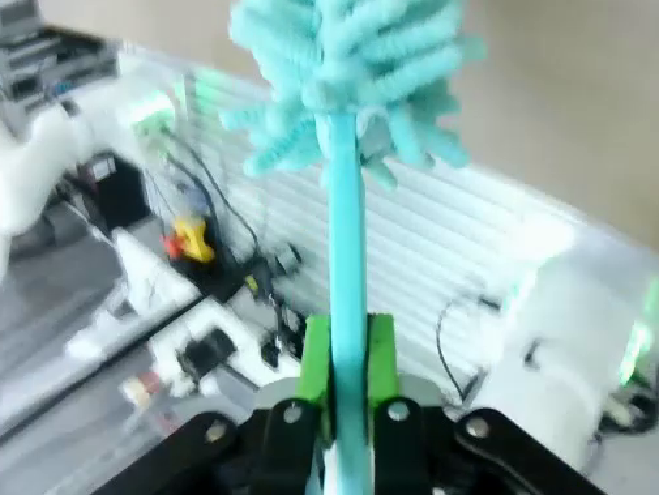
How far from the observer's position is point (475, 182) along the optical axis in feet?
1.665

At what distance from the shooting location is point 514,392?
337 mm

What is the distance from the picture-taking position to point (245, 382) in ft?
3.122

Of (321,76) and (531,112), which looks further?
(531,112)

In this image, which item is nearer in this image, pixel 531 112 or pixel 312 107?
pixel 312 107

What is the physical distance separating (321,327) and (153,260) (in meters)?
0.931

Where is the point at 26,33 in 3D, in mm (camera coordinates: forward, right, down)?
(1654, -1369, -951)

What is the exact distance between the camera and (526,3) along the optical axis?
0.825 ft

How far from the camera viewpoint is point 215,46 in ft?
1.504

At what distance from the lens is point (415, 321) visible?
27.21 inches

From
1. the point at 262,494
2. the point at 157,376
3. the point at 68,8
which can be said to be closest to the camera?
the point at 262,494

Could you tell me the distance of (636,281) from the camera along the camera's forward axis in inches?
16.20

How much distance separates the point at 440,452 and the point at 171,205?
0.988 metres

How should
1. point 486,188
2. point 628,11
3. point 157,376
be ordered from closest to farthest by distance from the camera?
1. point 628,11
2. point 486,188
3. point 157,376

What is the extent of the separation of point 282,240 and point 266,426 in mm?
709

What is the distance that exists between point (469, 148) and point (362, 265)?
247 millimetres

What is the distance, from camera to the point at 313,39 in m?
0.126

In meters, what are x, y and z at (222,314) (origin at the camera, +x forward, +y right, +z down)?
(0.892, -0.208, 0.130)

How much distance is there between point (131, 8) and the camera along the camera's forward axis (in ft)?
1.703

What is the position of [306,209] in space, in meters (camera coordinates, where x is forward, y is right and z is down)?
(0.726, -0.036, -0.058)

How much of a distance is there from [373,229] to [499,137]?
348 millimetres

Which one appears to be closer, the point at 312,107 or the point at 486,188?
the point at 312,107

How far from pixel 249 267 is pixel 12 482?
2.832m
